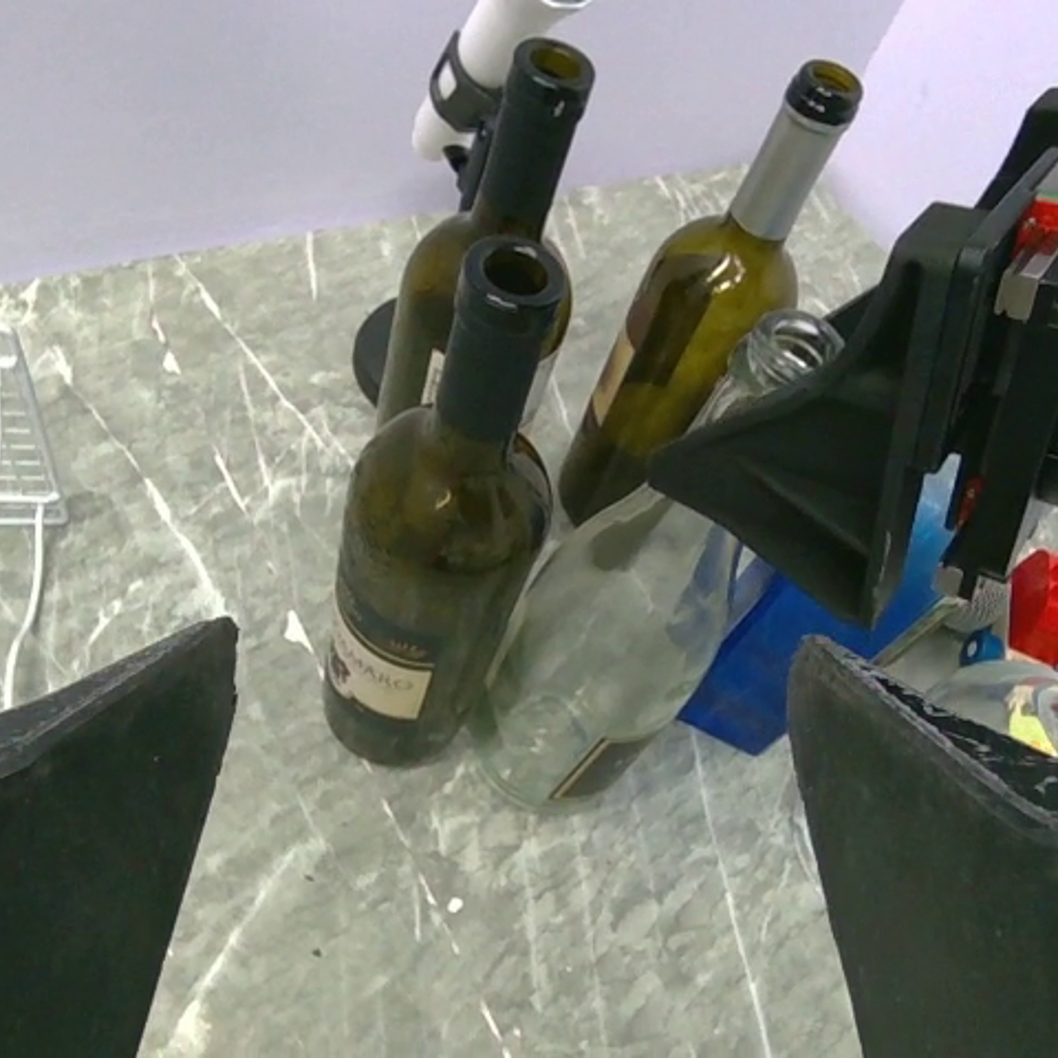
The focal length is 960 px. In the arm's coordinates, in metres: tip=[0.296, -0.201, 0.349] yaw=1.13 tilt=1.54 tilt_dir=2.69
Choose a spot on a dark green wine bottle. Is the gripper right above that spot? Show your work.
Dark green wine bottle: at (547, 82)
Where the gripper would land: (335, 1031)
Offset right in the image: about 0.011 m
Offset up in the image: about 0.236 m
Image right, in the arm's axes = (cos(yaw), sin(yaw)) = (cos(1.13), sin(1.13)) = (0.427, 0.904)
Image up, in the arm's axes = (-sin(yaw), cos(yaw)) = (-0.904, 0.427)
Move = offset right * image right + offset up * image up = 0.011 * (0.427, 0.904) + 0.236 * (-0.904, 0.427) = (-0.209, 0.111) m
Goal = tip + move = (0.296, -0.201) + (-0.209, 0.111) = (0.087, -0.090) m
Distance to move = sqrt((-0.209)^2 + 0.111^2) = 0.237 m
Lined up (within 0.02 m)? 0.237 >= 0.02, so no
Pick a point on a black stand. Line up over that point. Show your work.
Black stand: at (470, 109)
Where the gripper would land: (335, 1031)
Offset right in the image: about -0.004 m
Offset up in the image: about 0.397 m
Image right, in the arm's axes = (cos(yaw), sin(yaw)) = (cos(1.13), sin(1.13)) = (0.427, 0.904)
Image up, in the arm's axes = (-sin(yaw), cos(yaw)) = (-0.904, 0.427)
Move = offset right * image right + offset up * image up = -0.004 * (0.427, 0.904) + 0.397 * (-0.904, 0.427) = (-0.361, 0.166) m
Goal = tip + move = (0.296, -0.201) + (-0.361, 0.166) = (-0.065, -0.035) m
Distance to move = sqrt((-0.361)^2 + 0.166^2) = 0.397 m
Lined up before moving (within 0.02 m)? 0.397 >= 0.02, so no
